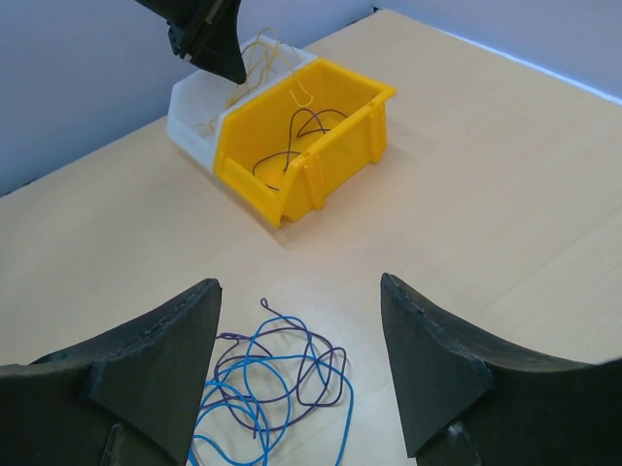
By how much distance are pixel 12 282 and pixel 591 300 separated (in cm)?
57.6

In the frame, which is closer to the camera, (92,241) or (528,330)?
(528,330)

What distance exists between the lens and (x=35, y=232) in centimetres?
47.6

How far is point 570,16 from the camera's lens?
0.424 metres

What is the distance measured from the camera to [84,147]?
0.589 metres

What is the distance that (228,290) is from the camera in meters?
0.369

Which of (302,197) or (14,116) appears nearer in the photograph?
(302,197)

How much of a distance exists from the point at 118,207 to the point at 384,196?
32.6 cm

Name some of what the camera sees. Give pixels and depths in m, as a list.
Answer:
- light wooden table (505, 194): 0.375 m

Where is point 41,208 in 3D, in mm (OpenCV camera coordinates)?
(-361, -37, 504)

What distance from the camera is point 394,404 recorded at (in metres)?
0.280

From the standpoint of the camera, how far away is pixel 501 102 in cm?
45.9

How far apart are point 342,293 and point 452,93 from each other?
1.024 feet

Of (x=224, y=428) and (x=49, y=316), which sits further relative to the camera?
(x=49, y=316)

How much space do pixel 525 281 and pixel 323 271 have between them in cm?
17.3

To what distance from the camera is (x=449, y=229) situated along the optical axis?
14.31 inches

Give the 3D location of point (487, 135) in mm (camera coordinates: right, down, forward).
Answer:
(196, -113, 430)

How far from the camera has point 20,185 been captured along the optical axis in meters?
0.577
